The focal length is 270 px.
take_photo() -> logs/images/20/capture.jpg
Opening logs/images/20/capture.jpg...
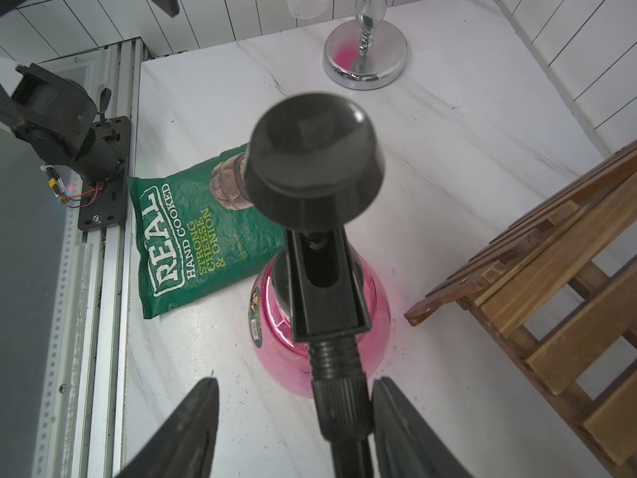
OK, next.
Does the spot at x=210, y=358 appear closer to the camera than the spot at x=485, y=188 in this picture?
Yes
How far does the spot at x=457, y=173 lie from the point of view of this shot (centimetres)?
42.4 cm
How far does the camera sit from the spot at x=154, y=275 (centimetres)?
33.8 cm
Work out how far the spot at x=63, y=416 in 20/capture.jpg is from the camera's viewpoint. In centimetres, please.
30.0 cm
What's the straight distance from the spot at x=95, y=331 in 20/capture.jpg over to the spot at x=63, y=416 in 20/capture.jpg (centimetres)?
9.4 cm
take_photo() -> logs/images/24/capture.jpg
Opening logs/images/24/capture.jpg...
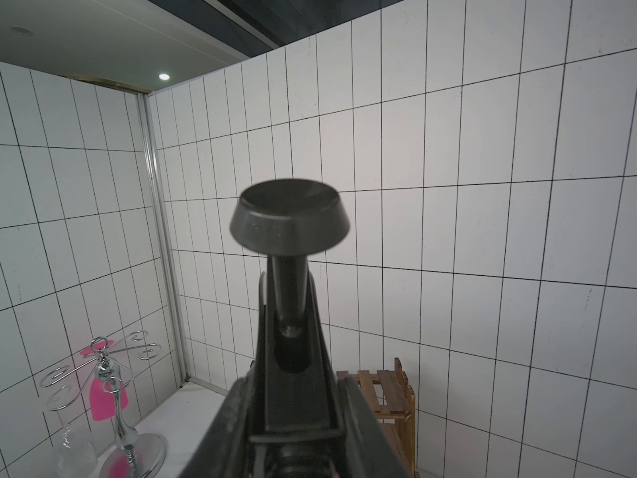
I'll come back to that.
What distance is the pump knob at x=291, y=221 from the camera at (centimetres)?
6.9 cm
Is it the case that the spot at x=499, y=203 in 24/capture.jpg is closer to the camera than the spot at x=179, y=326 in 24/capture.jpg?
Yes
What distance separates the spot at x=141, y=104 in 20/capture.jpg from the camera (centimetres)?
47.3 cm
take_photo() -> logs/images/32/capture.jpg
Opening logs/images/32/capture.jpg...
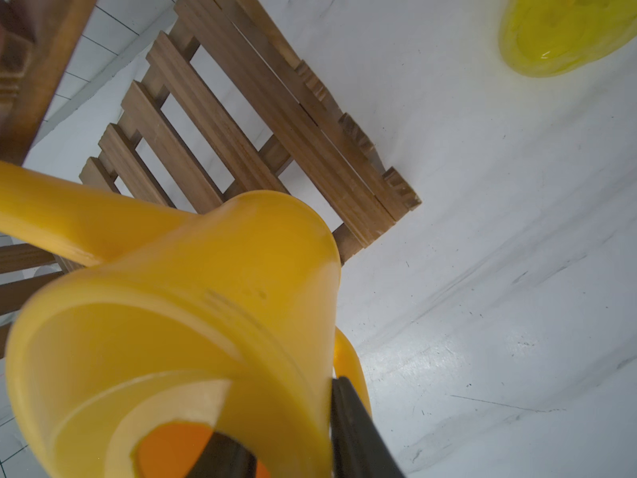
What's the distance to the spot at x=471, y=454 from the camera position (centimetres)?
31.8 cm
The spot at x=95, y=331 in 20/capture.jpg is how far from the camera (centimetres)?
34.1 cm
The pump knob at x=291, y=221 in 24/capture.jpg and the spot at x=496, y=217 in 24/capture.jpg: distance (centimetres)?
54.5 cm
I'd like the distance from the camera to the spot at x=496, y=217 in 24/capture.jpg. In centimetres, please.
50.8 cm
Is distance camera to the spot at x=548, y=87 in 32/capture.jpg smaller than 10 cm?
No
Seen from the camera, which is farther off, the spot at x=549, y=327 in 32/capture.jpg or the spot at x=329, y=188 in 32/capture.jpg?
The spot at x=549, y=327 in 32/capture.jpg
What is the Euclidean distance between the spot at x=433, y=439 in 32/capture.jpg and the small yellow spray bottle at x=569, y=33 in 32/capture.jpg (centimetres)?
40.1 cm
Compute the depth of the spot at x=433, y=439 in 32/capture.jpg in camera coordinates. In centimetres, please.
32.7 cm
